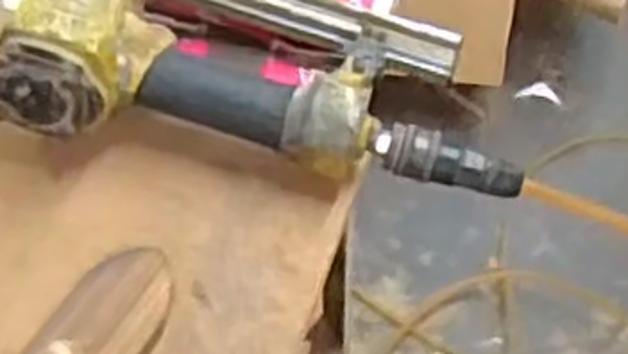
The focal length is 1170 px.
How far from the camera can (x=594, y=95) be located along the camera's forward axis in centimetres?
142.0

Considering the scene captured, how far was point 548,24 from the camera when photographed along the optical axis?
1.45m

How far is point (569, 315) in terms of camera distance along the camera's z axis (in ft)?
4.16

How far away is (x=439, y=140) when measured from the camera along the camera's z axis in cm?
60.8

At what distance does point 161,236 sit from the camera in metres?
0.62

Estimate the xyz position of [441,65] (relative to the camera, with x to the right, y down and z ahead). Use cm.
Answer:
(7.3, -6.4, 66.9)

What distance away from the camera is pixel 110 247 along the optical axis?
0.62m

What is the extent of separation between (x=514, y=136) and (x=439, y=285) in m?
0.21

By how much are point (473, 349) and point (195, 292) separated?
687 mm

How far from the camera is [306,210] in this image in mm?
628

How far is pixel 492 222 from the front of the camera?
4.218 ft

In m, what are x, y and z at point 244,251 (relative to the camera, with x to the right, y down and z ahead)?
(-0.036, 0.039, 0.614)

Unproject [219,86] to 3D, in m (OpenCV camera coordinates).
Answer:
(-0.050, -0.048, 0.617)

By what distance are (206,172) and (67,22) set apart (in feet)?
0.36

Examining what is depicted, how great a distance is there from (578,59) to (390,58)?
2.681 ft

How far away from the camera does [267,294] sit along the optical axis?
1.969 ft

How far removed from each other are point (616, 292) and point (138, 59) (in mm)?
786
